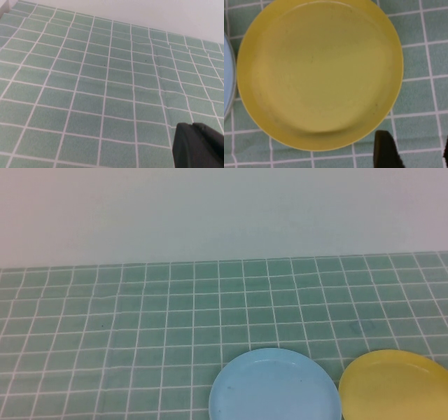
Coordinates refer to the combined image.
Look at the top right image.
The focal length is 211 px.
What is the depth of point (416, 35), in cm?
26.2
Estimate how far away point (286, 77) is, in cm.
27.4
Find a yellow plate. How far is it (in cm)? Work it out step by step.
Position in the image: (320, 69)
Opposite edges: (237, 75), (402, 75)
Size in pixels = 402 − 237 = 165 px
Actual size ≈ 20.5 cm
Distance = focal length × actual size ÷ size in pixels = 211 × 20.5 ÷ 165 = 26.2 cm
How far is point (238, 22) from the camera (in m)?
0.288
